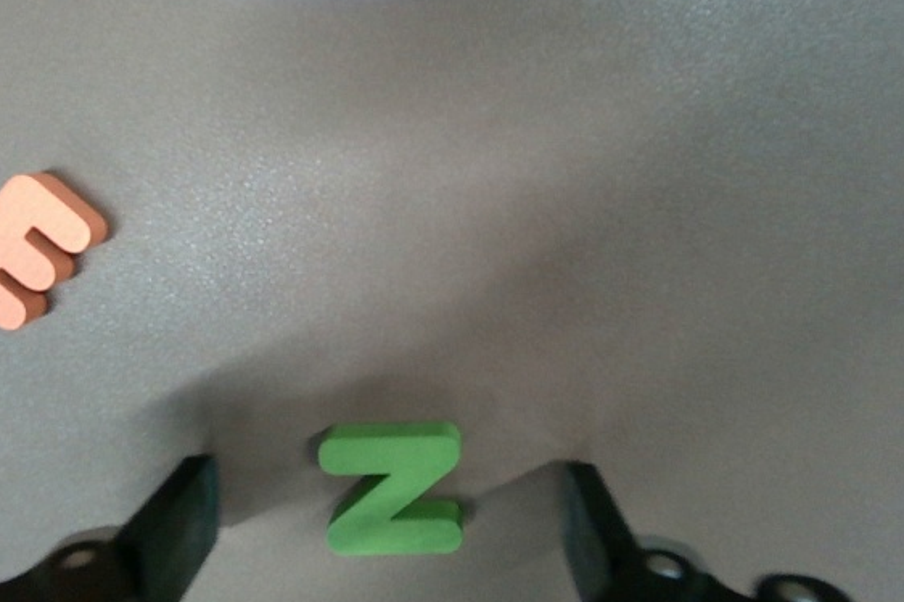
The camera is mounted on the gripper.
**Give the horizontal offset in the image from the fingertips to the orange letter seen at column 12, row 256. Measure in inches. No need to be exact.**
3 inches to the left

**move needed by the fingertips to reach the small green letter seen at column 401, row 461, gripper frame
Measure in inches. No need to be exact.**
0 inches to the right / 1 inch up / 1 inch back

